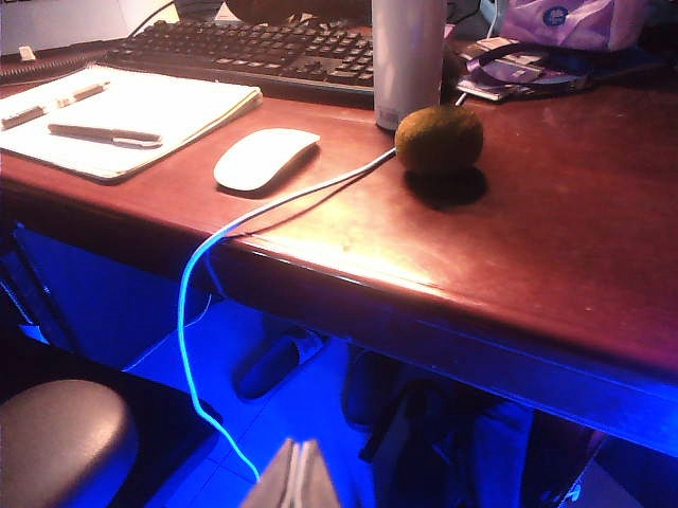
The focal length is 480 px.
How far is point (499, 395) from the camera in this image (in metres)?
0.285

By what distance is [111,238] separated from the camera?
0.395m

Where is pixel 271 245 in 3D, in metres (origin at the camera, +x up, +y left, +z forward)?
(0.007, 0.053, 0.330)

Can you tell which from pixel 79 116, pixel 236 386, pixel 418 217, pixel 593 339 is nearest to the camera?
pixel 593 339

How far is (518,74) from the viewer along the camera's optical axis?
21.81 inches

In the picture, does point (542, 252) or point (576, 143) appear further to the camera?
point (576, 143)

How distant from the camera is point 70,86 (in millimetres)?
602

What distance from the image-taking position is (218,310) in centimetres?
135.2

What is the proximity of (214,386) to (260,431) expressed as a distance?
17.5cm

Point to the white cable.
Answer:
(274, 204)

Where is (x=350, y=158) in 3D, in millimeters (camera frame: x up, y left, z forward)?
(87, -2, 432)

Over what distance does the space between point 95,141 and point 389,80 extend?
29.0cm

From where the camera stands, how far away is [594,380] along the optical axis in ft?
0.820

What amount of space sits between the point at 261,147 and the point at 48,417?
26.3cm

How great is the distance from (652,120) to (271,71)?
0.412 metres

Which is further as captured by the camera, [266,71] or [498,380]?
[266,71]

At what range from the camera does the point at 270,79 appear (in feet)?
1.862

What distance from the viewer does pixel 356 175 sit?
1.331 ft
